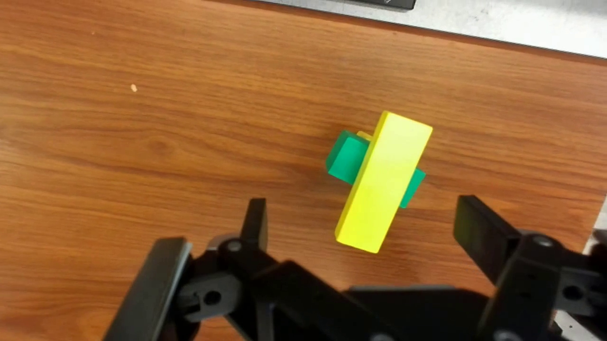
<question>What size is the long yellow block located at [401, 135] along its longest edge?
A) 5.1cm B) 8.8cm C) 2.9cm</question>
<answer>B) 8.8cm</answer>
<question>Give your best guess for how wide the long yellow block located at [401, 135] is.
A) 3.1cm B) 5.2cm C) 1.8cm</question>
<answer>A) 3.1cm</answer>
